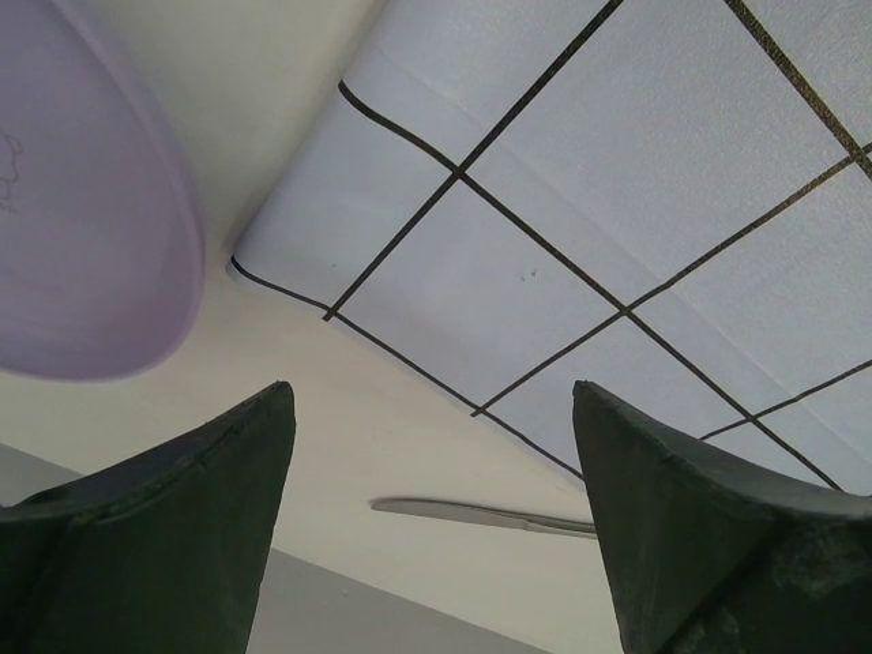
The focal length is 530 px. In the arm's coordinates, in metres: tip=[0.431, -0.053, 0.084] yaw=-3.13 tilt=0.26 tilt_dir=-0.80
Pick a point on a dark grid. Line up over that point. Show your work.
Dark grid: pixel (519, 108)
Going straight down, the gripper lands at: (465, 265)
Gap right in the picture ≈ 0.016 m
Gap up in the picture ≈ 0.059 m
Picture right, in the arm's axes = (cos(yaw), sin(yaw)) = (cos(-3.13), sin(-3.13)) = (-1.000, -0.012)
Picture up, in the arm's axes = (-sin(yaw), cos(yaw)) = (0.012, -1.000)
Move = gap right · picture right + gap up · picture up = 0.016 · (-1.000, -0.012) + 0.059 · (0.012, -1.000) = (-0.015, -0.059) m
New position = tip + move = (0.431, -0.053) + (-0.015, -0.059) = (0.416, -0.112) m
Length of the move = √((-0.015)² + (-0.059)²) = 0.061 m
Lined up before the move (within 0.02 m)? 0.061 ≥ 0.02, so no
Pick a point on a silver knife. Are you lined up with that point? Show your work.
Silver knife: pixel (438, 510)
Going straight down, the gripper lands at: (465, 265)
Gap right in the picture ≈ -0.012 m
Gap up in the picture ≈ -0.173 m
Picture right, in the arm's axes = (cos(yaw), sin(yaw)) = (cos(-3.13), sin(-3.13)) = (-1.000, -0.012)
Picture up, in the arm's axes = (-sin(yaw), cos(yaw)) = (0.012, -1.000)
Move = gap right · picture right + gap up · picture up = -0.012 · (-1.000, -0.012) + (-0.173) · (0.012, -1.000) = (0.010, 0.173) m
New position = tip + move = (0.431, -0.053) + (0.010, 0.173) = (0.441, 0.120) m
Length of the move = √(0.010² + 0.173²) = 0.173 m
Lined up (within 0.02 m)? 0.173 ≥ 0.02, so no
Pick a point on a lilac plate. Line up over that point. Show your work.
Lilac plate: pixel (101, 225)
Going straight down, the gripper lands at: (465, 265)
Gap right in the picture ≈ -0.146 m
Gap up in the picture ≈ 0.009 m
Picture right, in the arm's axes = (cos(yaw), sin(yaw)) = (cos(-3.13), sin(-3.13)) = (-1.000, -0.012)
Picture up, in the arm's axes = (-sin(yaw), cos(yaw)) = (0.012, -1.000)
Move = gap right · picture right + gap up · picture up = -0.146 · (-1.000, -0.012) + 0.009 · (0.012, -1.000) = (0.146, -0.007) m
New position = tip + move = (0.431, -0.053) + (0.146, -0.007) = (0.577, -0.060) m
Length of the move = √(0.146² + (-0.007)²) = 0.146 m
Lined up before the move (within 0.02 m)? 0.146 ≥ 0.02, so no
